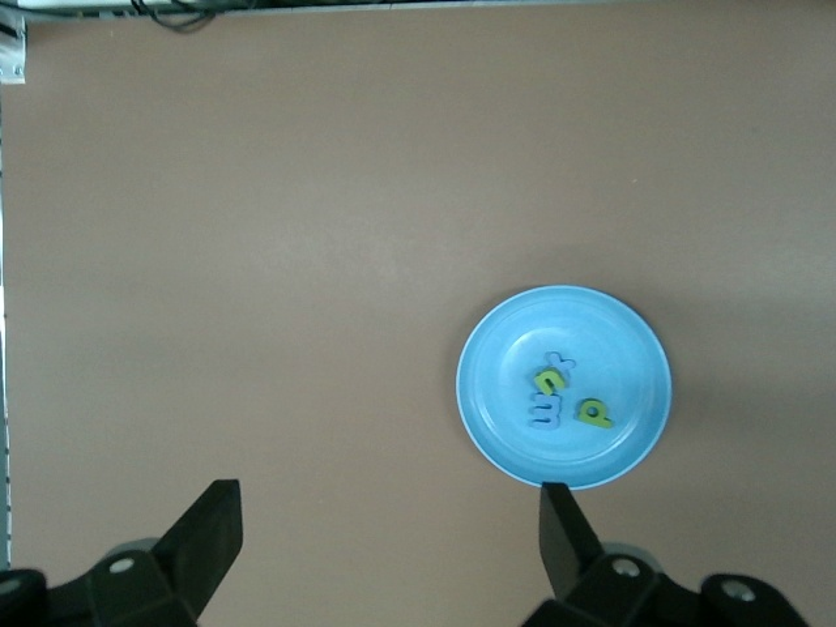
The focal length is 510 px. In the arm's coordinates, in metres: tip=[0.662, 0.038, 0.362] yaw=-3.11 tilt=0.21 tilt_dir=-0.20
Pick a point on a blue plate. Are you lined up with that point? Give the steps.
Blue plate: at (570, 342)
Going straight down, the gripper lands at: (484, 366)
Offset right in the image ≈ 0.084 m
Offset up in the image ≈ 0.022 m
Image right, in the arm's axes = (cos(yaw), sin(yaw)) = (cos(-3.11), sin(-3.11)) = (-1.000, -0.032)
Image up, in the arm's axes = (-sin(yaw), cos(yaw)) = (0.032, -1.000)
Move = offset right × image right + offset up × image up = 0.084 × (-1.000, -0.032) + 0.022 × (0.032, -1.000) = (-0.083, -0.025) m
New position = tip + move = (0.662, 0.038) + (-0.083, -0.025) = (0.579, 0.013) m
Length of the move = √((-0.083)² + (-0.025)²) = 0.087 m
Lined up (within 0.02 m)? 0.087 ≥ 0.02, so no
